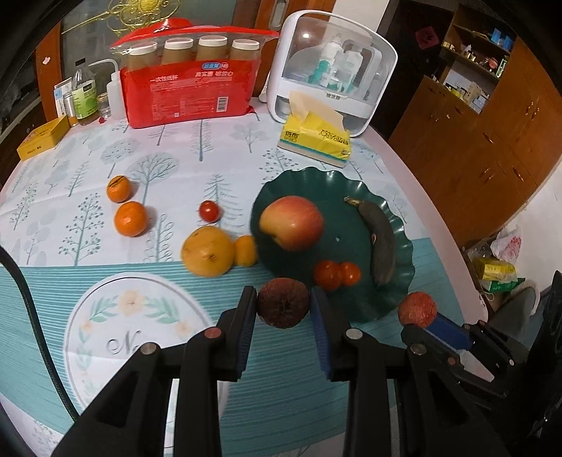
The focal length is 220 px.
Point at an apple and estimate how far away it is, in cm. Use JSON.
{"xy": [291, 222], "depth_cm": 21.5}
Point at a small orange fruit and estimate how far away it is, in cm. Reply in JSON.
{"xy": [246, 250], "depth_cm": 22.6}
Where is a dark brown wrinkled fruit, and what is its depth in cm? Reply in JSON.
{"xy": [282, 302], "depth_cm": 11.1}
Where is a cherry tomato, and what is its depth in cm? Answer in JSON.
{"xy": [209, 211], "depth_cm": 25.1}
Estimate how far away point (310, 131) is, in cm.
35.5
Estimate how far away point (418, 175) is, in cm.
159.2
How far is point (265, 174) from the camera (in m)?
0.339
